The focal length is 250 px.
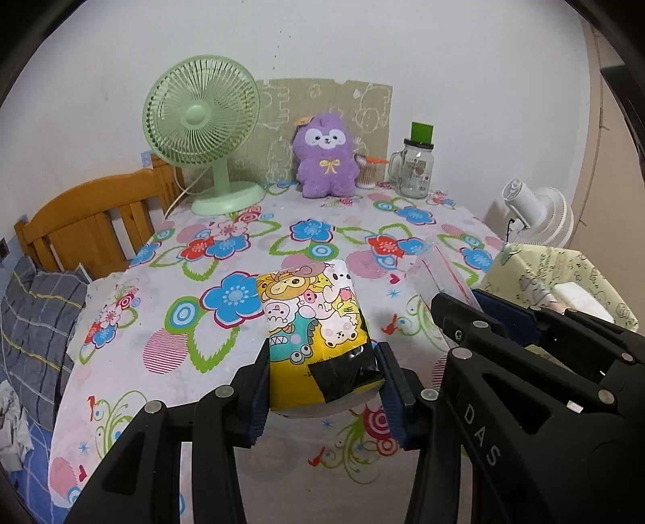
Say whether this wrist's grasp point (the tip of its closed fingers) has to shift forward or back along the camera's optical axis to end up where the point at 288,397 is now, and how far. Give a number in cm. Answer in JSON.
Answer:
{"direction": "back", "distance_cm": 3.9}

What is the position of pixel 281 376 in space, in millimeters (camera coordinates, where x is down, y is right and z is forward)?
(39, -18, 95)

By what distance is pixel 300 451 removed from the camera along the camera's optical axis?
152 mm

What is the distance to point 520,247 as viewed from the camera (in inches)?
7.63

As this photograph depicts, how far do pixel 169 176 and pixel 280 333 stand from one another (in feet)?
2.053

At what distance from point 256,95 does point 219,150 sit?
0.395 ft

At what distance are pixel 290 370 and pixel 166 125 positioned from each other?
443mm

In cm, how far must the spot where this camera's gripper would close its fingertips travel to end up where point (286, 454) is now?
9.9

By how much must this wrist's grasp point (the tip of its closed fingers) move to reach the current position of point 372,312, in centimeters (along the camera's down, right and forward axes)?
(-0.2, 5.1, 13.3)

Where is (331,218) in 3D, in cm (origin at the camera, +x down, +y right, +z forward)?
(-11.6, 1.2, 44.3)

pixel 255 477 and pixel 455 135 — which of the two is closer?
pixel 255 477

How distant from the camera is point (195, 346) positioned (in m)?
0.222

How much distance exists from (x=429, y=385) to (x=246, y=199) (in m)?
0.475

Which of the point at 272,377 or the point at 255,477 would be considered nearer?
the point at 272,377

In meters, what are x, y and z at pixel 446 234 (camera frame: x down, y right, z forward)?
(-0.087, 0.224, 0.413)

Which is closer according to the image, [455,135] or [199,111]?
[199,111]

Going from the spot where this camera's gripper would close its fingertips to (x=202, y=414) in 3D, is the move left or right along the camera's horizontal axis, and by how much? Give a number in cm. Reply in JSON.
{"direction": "left", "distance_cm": 3.8}

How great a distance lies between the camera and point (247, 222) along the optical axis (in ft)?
1.415

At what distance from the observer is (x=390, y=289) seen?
29.3 cm

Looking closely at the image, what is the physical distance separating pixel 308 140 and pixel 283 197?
0.144 m

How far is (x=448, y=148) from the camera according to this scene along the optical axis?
608mm

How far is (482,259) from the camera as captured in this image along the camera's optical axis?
353 millimetres

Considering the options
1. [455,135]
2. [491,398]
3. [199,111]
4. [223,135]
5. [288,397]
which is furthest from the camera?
[455,135]

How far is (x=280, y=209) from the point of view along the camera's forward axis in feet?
1.555

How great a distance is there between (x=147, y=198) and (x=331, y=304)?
2.371 feet

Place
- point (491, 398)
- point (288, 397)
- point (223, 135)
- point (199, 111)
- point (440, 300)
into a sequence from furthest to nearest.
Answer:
point (223, 135) > point (199, 111) > point (440, 300) > point (288, 397) > point (491, 398)

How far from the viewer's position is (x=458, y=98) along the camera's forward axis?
1.639 ft
